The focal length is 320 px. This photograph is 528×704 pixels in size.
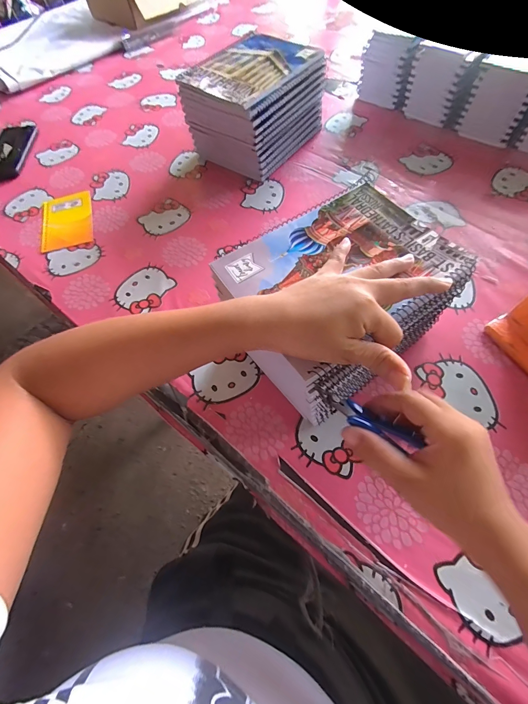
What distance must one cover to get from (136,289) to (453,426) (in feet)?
1.361

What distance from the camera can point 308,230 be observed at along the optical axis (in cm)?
31.8

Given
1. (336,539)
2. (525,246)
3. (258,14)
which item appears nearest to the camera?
(336,539)

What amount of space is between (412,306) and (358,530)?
0.209 meters

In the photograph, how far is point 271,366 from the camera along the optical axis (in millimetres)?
381

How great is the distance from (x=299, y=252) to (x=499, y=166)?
0.465 metres

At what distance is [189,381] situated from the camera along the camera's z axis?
1.222ft

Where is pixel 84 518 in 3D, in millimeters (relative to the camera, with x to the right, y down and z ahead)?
(-627, 581, 1101)

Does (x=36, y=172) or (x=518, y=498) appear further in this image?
(x=36, y=172)

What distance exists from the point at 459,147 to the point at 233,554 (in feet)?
2.412

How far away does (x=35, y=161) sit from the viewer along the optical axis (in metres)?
0.614

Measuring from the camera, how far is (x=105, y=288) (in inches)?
17.77

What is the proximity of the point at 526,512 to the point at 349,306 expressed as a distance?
265 millimetres

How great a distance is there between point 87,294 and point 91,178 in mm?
281

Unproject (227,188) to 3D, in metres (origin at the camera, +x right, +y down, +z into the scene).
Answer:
(-0.063, -0.281, 0.543)

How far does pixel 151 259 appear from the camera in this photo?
47.2 centimetres

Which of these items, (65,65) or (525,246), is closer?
(525,246)

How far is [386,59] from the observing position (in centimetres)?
57.1

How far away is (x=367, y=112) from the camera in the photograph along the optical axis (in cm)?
62.8

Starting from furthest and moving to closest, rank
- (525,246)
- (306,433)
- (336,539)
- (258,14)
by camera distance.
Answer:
(258,14), (525,246), (306,433), (336,539)

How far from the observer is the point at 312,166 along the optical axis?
21.84 inches

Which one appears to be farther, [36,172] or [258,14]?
[258,14]

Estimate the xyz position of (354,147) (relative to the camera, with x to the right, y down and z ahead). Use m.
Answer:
(0.165, -0.371, 0.572)
